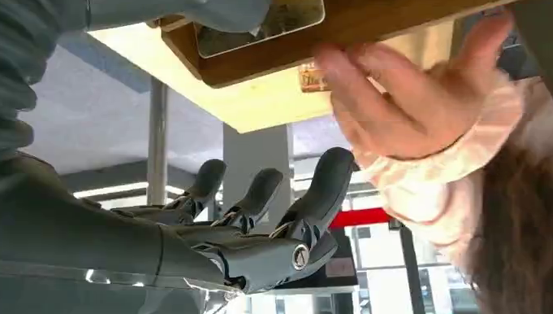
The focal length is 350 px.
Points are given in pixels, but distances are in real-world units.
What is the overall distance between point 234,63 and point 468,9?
0.322ft

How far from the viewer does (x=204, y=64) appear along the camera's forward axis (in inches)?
6.73

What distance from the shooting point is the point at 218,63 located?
0.169m

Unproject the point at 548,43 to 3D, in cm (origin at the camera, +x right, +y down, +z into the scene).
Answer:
(14.5, -6.1, 18.7)

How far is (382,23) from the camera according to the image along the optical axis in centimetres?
13.8

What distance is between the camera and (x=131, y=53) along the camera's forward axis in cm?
36.6

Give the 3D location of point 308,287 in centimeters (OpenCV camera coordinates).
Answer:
(7.6, 31.5, 85.6)

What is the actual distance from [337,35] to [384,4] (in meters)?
0.022

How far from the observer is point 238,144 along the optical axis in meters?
1.075

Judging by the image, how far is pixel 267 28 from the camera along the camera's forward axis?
13.3 cm

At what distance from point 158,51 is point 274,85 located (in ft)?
0.504

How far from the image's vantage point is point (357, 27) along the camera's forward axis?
14.3 cm

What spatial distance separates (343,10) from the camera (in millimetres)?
148

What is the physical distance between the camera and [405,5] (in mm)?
136

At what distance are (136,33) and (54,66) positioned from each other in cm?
172.0

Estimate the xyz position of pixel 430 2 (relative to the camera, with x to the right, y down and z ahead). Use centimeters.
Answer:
(5.8, -5.8, 13.2)
